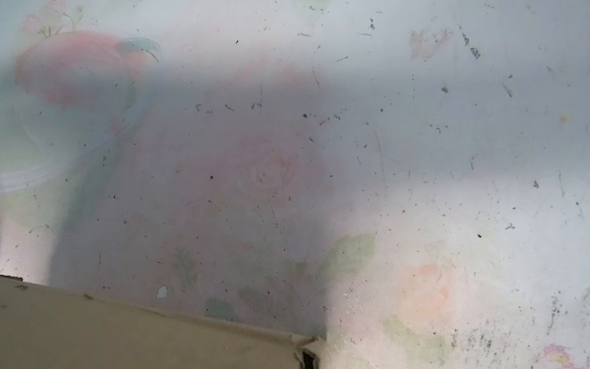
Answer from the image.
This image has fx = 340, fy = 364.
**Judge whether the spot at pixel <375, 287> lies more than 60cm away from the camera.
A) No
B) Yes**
A)

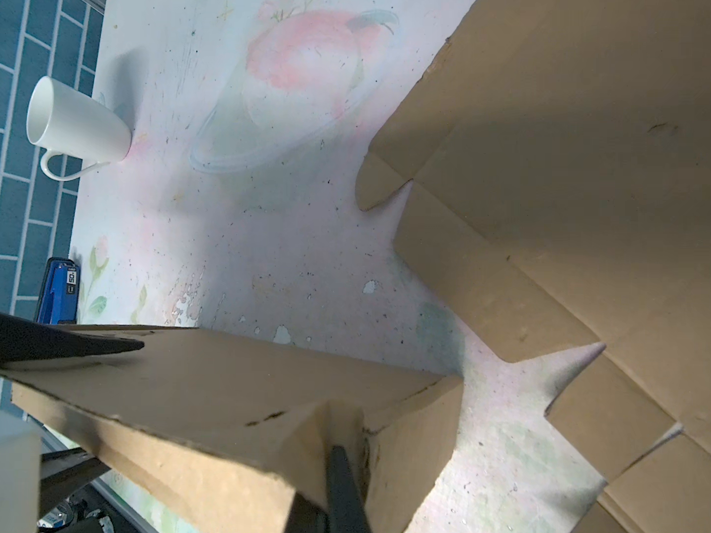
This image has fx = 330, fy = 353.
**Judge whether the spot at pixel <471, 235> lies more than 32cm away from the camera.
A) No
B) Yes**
A)

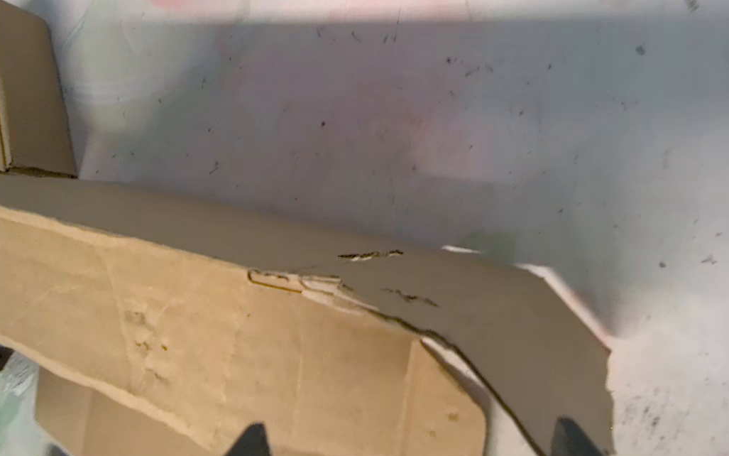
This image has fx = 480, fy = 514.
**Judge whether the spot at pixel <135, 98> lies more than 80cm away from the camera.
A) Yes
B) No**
B)

